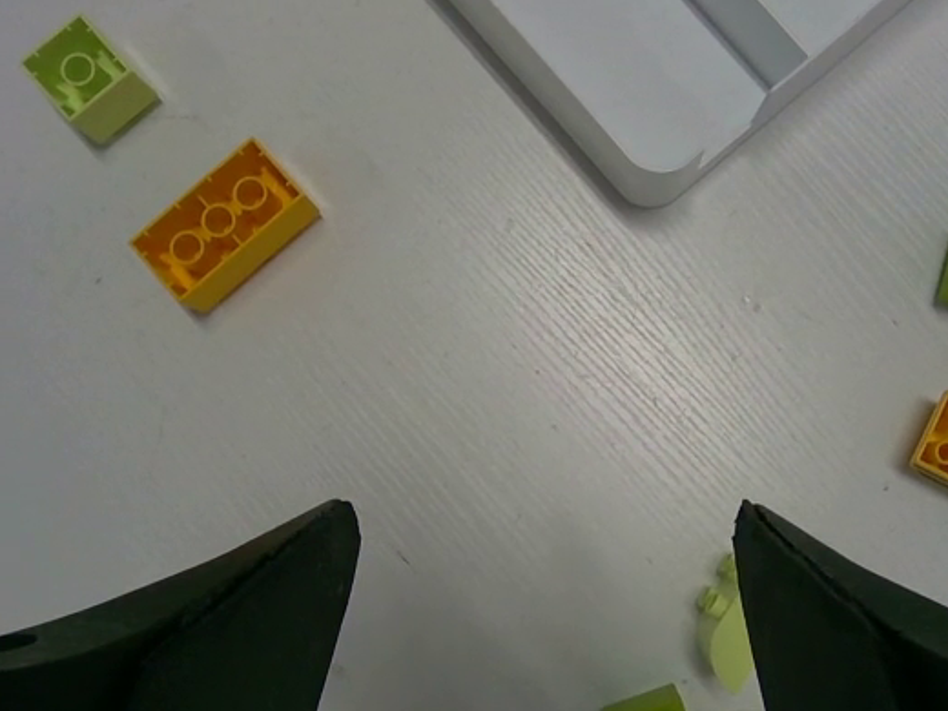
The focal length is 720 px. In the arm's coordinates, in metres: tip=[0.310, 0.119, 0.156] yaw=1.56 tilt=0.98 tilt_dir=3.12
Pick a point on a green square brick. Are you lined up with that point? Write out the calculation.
Green square brick: at (97, 93)
Going straight down, the gripper lands at: (551, 512)
Offset right in the image ≈ -0.184 m
Offset up in the image ≈ 0.164 m
Image right, in the arm's axes = (cos(yaw), sin(yaw)) = (cos(1.56), sin(1.56)) = (0.011, 1.000)
Image up, in the arm's axes = (-sin(yaw), cos(yaw)) = (-1.000, 0.011)
Move = offset right × image right + offset up × image up = -0.184 × (0.011, 1.000) + 0.164 × (-1.000, 0.011) = (-0.166, -0.182) m
Target = tip + move = (0.310, 0.119) + (-0.166, -0.182) = (0.144, -0.063) m
Distance to move = √((-0.166)² + (-0.182)²) = 0.246 m
Lined up (within 0.02 m)? 0.246 ≥ 0.02, so no
